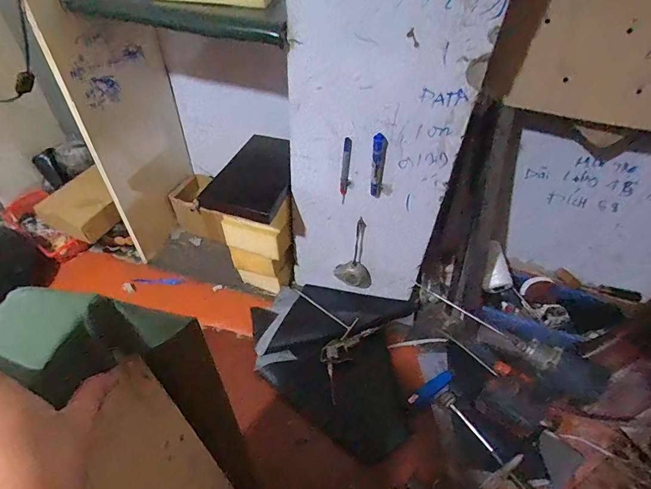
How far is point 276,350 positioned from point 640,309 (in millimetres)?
851

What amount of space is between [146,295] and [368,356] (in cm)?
60.6

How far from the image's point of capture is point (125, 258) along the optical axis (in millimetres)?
1084

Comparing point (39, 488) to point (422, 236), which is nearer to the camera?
point (39, 488)

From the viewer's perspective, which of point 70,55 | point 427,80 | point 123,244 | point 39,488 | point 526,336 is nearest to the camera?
point 39,488

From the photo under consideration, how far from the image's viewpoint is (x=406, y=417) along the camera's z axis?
2.620 feet

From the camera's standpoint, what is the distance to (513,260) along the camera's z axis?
3.136ft

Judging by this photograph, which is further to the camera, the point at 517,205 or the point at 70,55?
the point at 517,205

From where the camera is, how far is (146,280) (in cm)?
101.7

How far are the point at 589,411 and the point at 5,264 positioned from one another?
5.378 feet

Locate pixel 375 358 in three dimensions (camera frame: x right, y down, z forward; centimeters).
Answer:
(12.0, 27.1, 88.6)

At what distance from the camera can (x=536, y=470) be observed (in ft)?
2.395

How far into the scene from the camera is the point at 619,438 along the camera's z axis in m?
0.747

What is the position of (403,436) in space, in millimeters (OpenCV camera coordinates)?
(163, 399, 776)

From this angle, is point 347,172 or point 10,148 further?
point 10,148

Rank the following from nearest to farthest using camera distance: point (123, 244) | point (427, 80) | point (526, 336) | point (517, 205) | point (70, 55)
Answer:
point (427, 80)
point (70, 55)
point (526, 336)
point (517, 205)
point (123, 244)

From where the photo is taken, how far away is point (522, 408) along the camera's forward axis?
783 millimetres

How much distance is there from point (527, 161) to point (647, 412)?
0.554 metres

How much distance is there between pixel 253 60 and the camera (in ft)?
2.975

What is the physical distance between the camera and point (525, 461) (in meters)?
0.739

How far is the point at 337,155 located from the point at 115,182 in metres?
0.556

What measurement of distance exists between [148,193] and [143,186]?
3.4cm

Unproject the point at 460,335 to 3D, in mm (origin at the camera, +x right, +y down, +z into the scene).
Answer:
(347, 234, 959)
